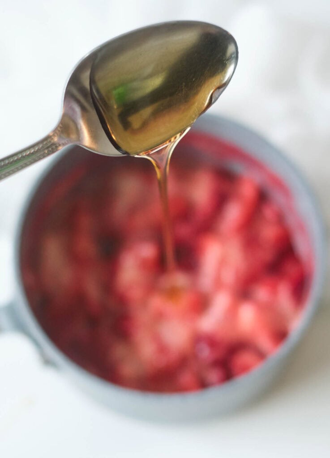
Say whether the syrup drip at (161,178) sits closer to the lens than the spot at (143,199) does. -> yes
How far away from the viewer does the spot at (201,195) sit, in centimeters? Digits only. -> 44.5
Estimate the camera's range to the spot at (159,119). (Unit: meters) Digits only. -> 0.351
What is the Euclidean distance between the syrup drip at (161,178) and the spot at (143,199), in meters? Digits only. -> 0.072
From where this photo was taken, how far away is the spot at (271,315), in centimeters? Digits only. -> 41.8
